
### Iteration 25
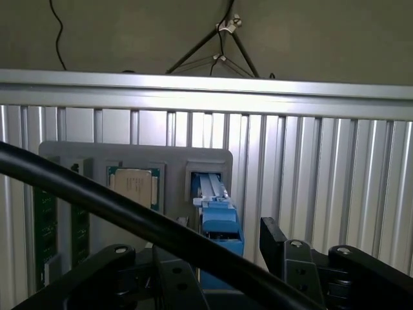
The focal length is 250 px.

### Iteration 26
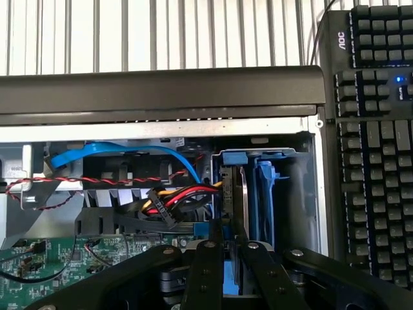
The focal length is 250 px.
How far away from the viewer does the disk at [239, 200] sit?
18.1 cm
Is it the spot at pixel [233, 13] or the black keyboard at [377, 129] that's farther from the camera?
The spot at pixel [233, 13]
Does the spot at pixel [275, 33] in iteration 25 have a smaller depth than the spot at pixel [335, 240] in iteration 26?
No
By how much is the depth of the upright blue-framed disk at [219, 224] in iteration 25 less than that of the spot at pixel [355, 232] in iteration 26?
17.9 cm
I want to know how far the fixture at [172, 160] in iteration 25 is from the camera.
26.7 cm
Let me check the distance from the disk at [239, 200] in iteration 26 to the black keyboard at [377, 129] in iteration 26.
23.0 cm
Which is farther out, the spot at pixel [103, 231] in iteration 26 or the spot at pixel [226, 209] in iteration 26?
The spot at pixel [103, 231] in iteration 26
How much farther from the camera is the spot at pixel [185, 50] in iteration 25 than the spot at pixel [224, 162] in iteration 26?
88.7 cm
